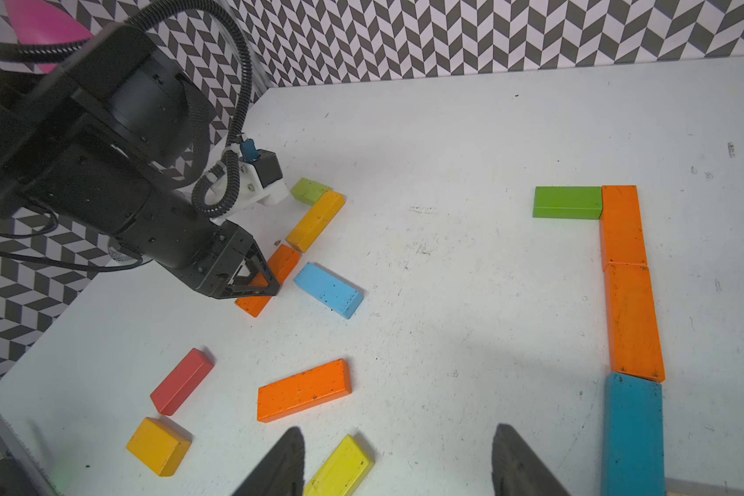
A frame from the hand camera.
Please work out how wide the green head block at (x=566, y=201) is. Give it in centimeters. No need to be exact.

3 cm

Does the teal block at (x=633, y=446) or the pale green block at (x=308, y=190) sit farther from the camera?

the pale green block

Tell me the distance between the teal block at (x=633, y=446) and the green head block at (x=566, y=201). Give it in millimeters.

201 mm

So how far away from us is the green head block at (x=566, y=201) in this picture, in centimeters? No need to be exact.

29 cm

